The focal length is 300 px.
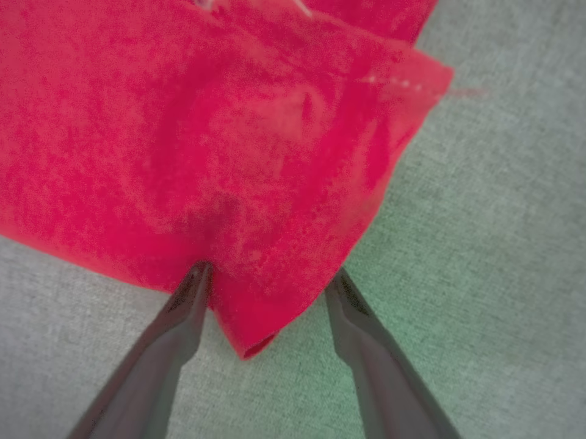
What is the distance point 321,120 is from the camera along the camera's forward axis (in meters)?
0.084

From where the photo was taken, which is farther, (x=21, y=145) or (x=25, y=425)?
(x=25, y=425)

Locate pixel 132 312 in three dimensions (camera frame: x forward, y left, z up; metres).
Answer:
(0.095, 0.054, -0.031)

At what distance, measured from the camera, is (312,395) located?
0.108m

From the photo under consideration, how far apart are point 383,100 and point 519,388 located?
0.112 m

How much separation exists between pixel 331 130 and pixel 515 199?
0.200 ft

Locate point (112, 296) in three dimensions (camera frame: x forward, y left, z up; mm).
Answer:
(94, 60, -26)

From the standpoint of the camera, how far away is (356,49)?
78 millimetres

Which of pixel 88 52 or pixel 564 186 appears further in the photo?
pixel 564 186

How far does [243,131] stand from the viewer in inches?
3.21

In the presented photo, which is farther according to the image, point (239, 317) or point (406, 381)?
point (239, 317)

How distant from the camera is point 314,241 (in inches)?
3.42

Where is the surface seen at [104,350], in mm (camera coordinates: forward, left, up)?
(98, 65, -46)

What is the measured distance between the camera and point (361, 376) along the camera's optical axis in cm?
7.5

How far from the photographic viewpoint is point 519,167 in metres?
0.095

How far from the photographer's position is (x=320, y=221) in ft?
0.283

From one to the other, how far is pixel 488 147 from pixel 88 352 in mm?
145

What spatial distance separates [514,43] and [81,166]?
0.427 ft

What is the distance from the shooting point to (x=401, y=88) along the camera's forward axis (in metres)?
0.083

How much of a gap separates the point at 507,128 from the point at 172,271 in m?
0.110

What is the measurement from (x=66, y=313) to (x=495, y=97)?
15.1 centimetres
